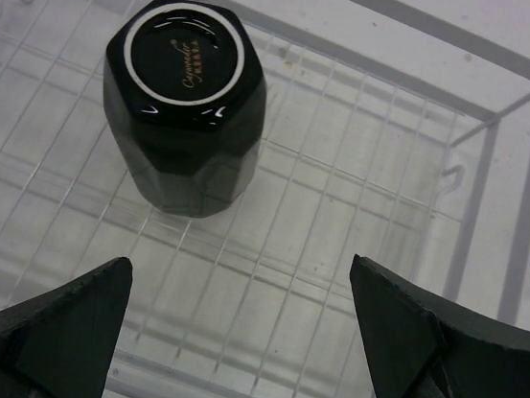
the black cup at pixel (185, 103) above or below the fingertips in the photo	above
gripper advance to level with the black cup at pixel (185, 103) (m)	0.049
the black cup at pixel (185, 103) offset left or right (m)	0.019 to the left
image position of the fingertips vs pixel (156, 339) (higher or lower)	higher
